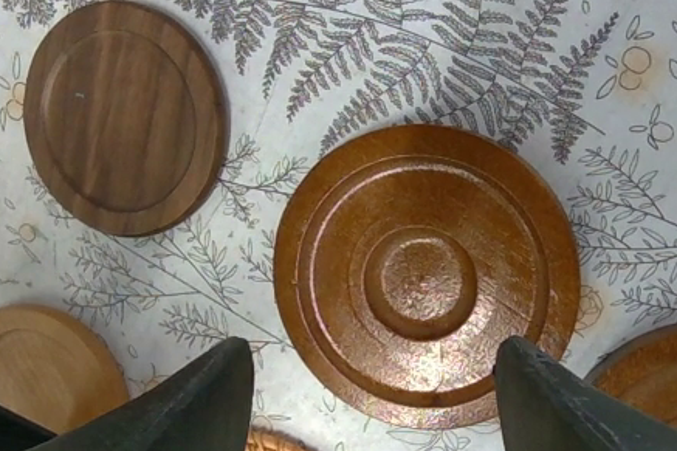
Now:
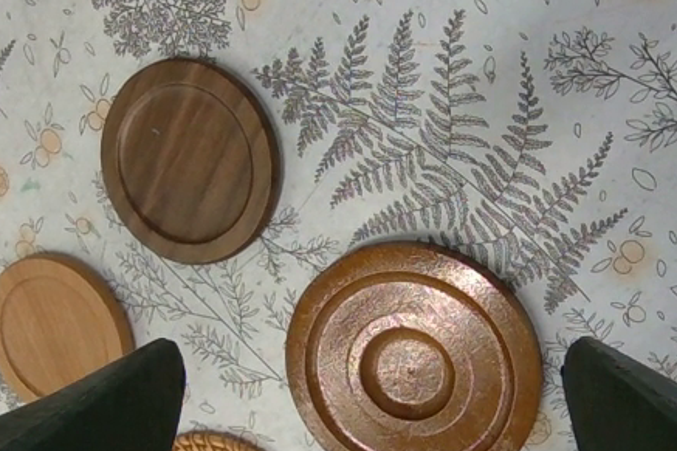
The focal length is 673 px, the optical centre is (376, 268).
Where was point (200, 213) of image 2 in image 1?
[147, 171]
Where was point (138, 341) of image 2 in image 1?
[117, 346]
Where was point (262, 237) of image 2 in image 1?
[222, 181]
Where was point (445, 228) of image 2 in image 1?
[420, 103]
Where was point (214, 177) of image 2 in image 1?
[153, 125]
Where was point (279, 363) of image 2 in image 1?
[274, 322]
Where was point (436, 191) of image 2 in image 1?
[399, 64]
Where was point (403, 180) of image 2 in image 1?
[360, 63]
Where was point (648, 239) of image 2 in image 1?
[651, 40]
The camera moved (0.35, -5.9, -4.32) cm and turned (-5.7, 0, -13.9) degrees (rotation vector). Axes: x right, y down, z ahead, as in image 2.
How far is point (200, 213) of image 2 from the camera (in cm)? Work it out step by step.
In image 1: (147, 171)
Lens distortion: small
Without the rotation = (147, 171) rotated by (5.7, 0, 13.9) degrees = (181, 48)
Disparity in y = 48 - 213 = -165 px
Pixels from centre = 48 - 268 = -220 px
Depth = (focal length * move down - pixels from centre * move ahead) / disparity = (673 * (-5.9) - (-220) * (-4.32)) / (-165) = (-3970.7 - 950.4) / (-165) = -4921.1 / (-165) = 29.8 cm
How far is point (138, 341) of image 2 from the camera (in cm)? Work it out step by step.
In image 1: (117, 346)
Lens distortion: small
Without the rotation = (117, 346) rotated by (5.7, 0, 13.9) degrees = (114, 215)
Disparity in y = 215 - 341 = -126 px
Pixels from centre = 215 - 268 = -53 px
Depth = (focal length * move down - pixels from centre * move ahead) / disparity = (673 * (-5.9) - (-53) * (-4.32)) / (-126) = (-3970.7 - 228.96) / (-126) = -4199.66 / (-126) = 33.3 cm
